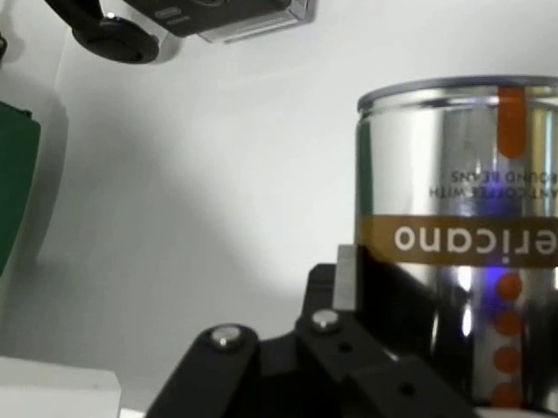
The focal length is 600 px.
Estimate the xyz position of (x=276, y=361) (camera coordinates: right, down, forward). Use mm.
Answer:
(0, 31, 123)

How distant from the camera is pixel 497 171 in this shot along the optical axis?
0.134 m

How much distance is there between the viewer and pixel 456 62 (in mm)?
643

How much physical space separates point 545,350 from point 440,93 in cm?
6.5

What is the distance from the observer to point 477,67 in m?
0.627

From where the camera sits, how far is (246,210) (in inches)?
30.58

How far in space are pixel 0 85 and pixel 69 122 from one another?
11.6 cm

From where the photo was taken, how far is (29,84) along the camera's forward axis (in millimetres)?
1090

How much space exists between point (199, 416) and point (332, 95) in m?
0.667

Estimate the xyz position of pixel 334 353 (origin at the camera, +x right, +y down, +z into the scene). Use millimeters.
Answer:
(11, 27, 112)

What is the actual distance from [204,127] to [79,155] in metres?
0.280

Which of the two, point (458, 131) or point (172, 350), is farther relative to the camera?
point (172, 350)

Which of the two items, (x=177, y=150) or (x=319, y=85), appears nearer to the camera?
(x=319, y=85)

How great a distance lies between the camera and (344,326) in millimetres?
122

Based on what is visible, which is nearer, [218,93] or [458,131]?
[458,131]

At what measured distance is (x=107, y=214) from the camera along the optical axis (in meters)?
0.949

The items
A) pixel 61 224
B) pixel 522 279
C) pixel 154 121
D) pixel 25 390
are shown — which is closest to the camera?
pixel 522 279

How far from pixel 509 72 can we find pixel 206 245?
43.2 cm

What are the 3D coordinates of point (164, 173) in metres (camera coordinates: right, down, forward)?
(-0.162, -0.050, 0.894)

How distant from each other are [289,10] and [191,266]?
0.349m

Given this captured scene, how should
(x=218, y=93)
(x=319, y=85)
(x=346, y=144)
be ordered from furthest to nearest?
(x=218, y=93)
(x=319, y=85)
(x=346, y=144)

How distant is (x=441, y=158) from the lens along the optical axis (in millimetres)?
139

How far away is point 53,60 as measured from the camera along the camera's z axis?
112.5 cm
